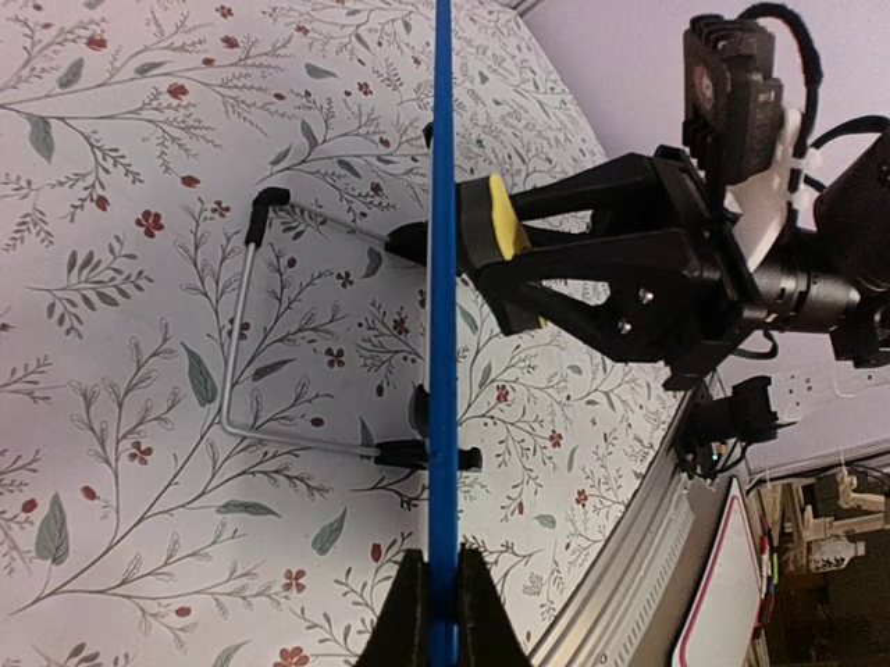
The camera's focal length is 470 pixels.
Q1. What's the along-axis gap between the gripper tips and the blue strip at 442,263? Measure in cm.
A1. 4.0

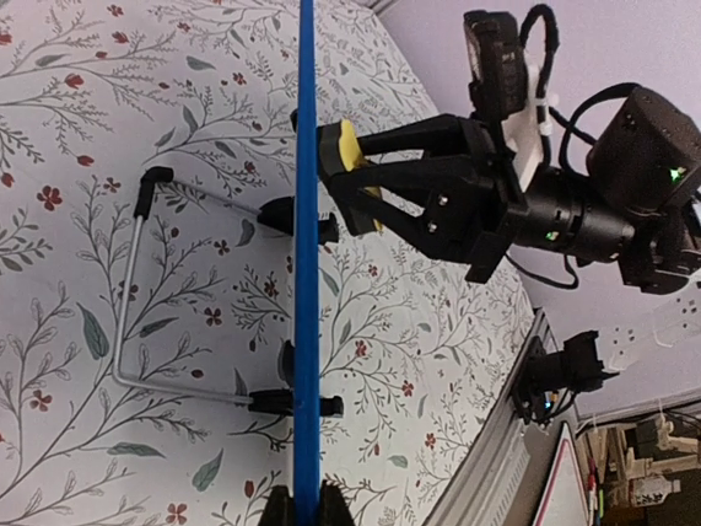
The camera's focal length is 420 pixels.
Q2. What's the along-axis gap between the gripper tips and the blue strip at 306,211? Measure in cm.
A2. 4.6

